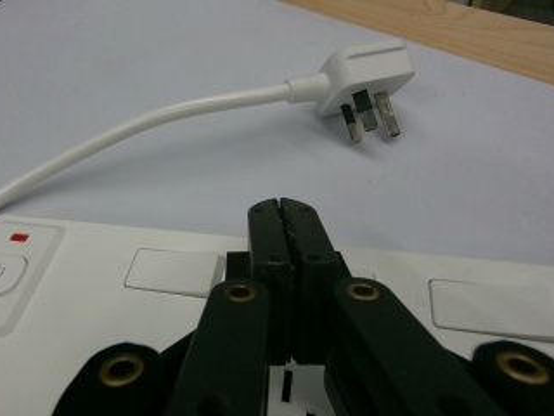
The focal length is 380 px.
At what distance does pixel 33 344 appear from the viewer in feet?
0.333

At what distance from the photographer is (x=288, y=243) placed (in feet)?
0.280

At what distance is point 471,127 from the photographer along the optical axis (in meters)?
0.179

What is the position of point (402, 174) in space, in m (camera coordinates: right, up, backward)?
(0.053, 0.014, -0.164)

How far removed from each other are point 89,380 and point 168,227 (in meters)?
0.104

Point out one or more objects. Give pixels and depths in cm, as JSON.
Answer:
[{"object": "white three-pin plug", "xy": [364, 84], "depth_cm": 15.8}]

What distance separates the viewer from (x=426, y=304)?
0.104m

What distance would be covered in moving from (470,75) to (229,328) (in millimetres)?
197

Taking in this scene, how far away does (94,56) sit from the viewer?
0.788 ft

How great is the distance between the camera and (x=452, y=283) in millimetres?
107

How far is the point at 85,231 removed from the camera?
0.124m

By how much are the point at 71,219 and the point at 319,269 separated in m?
0.129

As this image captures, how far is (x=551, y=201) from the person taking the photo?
152 millimetres

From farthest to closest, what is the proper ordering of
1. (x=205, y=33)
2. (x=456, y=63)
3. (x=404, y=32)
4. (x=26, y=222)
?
(x=404, y=32)
(x=205, y=33)
(x=456, y=63)
(x=26, y=222)

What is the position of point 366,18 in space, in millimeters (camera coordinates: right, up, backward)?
(66, 141, -284)

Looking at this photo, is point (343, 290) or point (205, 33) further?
point (205, 33)

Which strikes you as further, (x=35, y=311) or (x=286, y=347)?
(x=35, y=311)

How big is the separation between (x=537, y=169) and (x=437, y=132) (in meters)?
0.041
